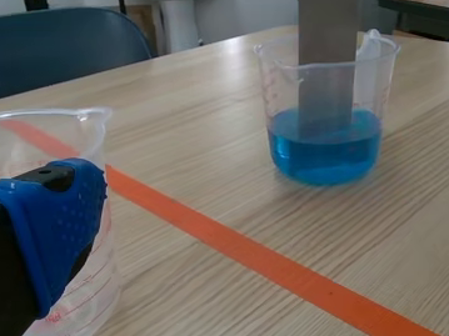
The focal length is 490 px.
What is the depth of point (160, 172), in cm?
36.7
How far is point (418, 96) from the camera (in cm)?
49.8
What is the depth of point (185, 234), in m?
0.291
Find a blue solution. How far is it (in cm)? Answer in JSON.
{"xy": [339, 156], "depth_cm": 32.1}
